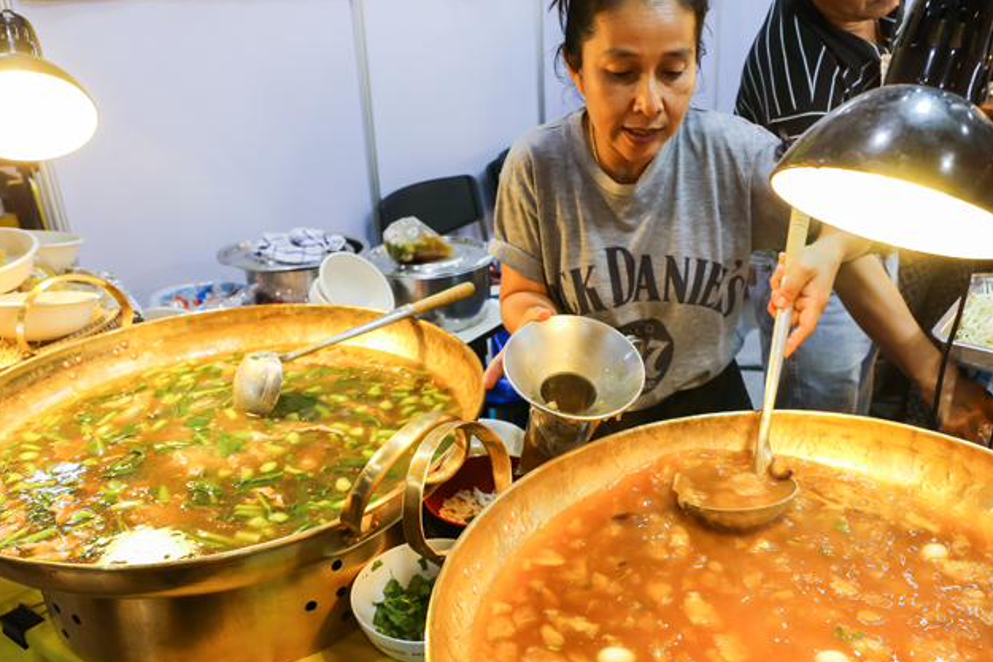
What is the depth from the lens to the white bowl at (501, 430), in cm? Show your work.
Edges: (471, 439), (524, 438)
Real span across the line of sight ≈ 15.7 cm
Span in the image = √((524 - 471)² + (439 - 438)²) = 53 px
Focal length ≈ 720 px
Depth = focal length · real span / span in the image = 720 · 15.7 / 53 = 213.3 cm
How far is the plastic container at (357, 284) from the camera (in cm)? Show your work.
Edges: (309, 293), (394, 303)
Real span across the line of sight ≈ 39.2 cm
Span in the image = √((394 - 309)² + (303 - 293)²) = 86 px
Depth = focal length · real span / span in the image = 720 · 39.2 / 86 = 328.2 cm
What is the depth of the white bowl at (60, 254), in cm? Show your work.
Edges: (37, 238), (83, 238)
Real span across the line of sight ≈ 18.0 cm
Span in the image = 83 - 37 = 46 px
Depth = focal length · real span / span in the image = 720 · 18.0 / 46 = 281.7 cm
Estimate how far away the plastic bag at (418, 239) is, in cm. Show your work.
Edges: (384, 245), (450, 245)
Real span across the line of sight ≈ 34.3 cm
Span in the image = 450 - 384 = 66 px
Depth = focal length · real span / span in the image = 720 · 34.3 / 66 = 374.2 cm
